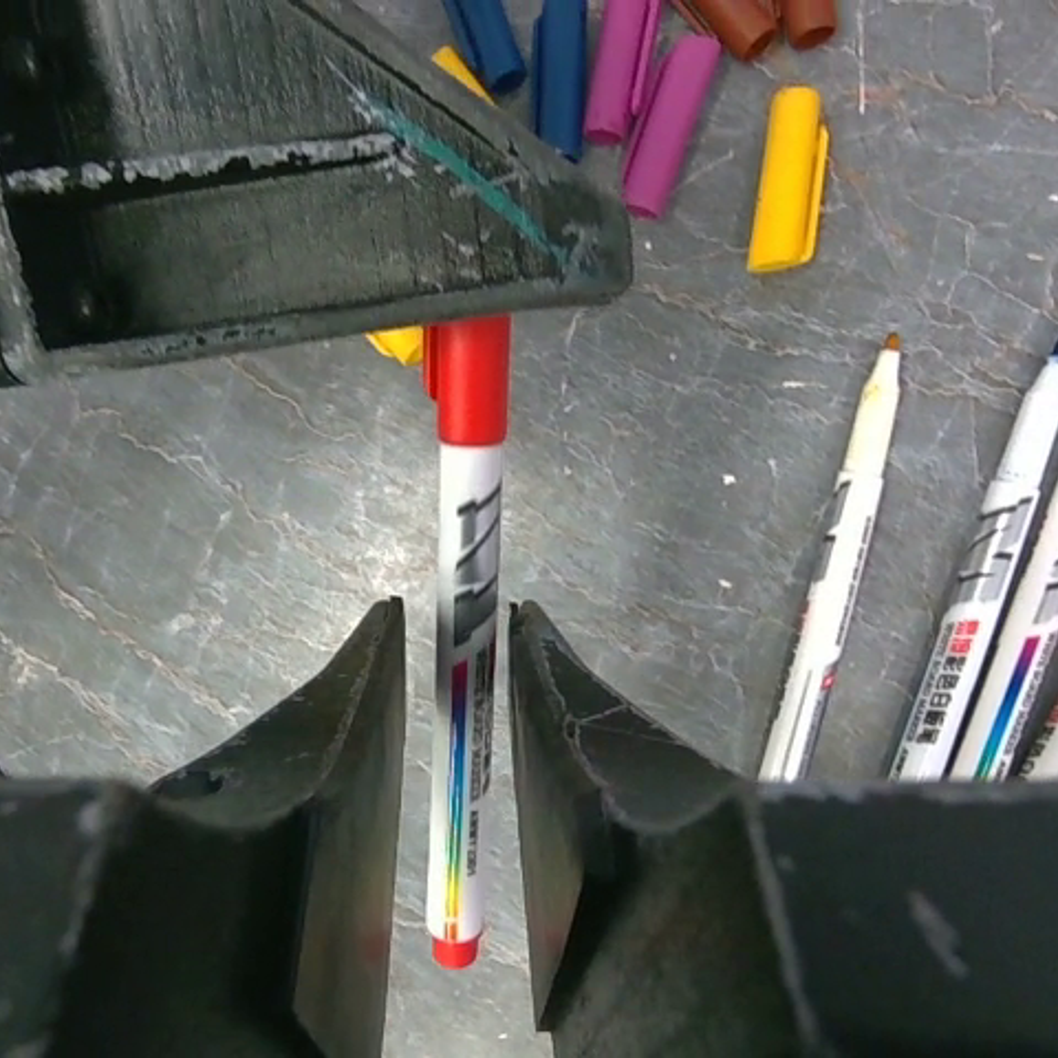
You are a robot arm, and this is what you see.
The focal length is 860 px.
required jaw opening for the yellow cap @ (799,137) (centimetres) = 1.5
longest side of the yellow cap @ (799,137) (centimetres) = 4.2
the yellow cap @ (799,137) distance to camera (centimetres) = 19.7
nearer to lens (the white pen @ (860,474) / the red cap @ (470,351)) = red cap
